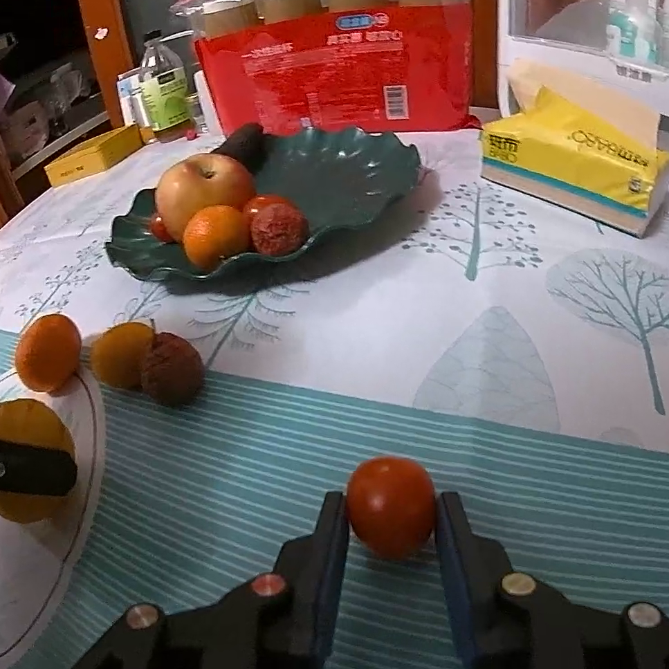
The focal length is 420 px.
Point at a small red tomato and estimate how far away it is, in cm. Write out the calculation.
Pixel: (390, 493)
Opposite edges: (390, 456), (390, 558)
Span in pixels = 558 - 456 = 102 px
True span ≈ 2.8 cm
Depth = focal length · true span / span in pixels = 420 · 2.8 / 102 = 11.5 cm
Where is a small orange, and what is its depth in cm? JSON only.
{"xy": [217, 231], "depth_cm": 20.0}
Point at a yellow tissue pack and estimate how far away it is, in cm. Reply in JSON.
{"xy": [560, 153], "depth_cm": 24.1}
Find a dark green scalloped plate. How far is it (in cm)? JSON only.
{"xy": [348, 175], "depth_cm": 30.6}
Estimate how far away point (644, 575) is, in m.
0.116
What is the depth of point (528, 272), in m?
0.220
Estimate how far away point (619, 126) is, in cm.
23.4
